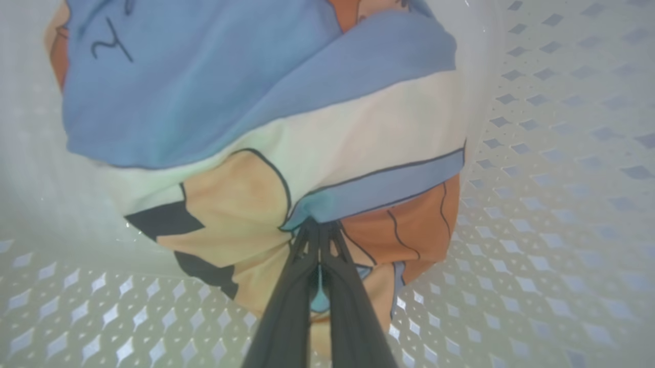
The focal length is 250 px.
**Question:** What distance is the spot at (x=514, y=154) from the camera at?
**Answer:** 0.199 m

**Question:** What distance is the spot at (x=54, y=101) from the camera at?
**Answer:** 0.119 m

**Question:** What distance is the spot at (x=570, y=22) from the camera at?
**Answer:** 0.167 m

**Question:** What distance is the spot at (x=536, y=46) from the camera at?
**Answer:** 0.169 m

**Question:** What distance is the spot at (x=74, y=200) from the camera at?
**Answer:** 0.139 m

